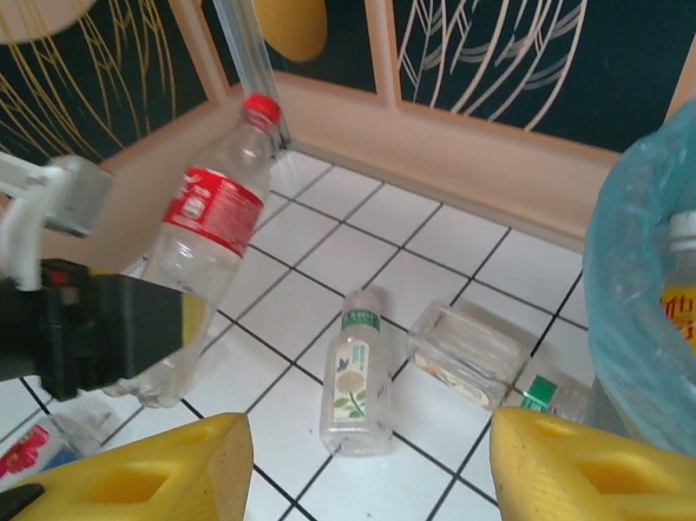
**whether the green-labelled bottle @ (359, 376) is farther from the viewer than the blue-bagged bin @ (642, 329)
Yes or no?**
Yes.

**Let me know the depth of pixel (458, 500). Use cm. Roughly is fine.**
Roughly 38cm from the viewpoint.

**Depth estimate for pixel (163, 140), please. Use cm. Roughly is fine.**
Its depth is about 70cm.

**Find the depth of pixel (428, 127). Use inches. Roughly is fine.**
Looks like 25in.

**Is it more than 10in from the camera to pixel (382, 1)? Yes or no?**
Yes.

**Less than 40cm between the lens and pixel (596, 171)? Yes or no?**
No.

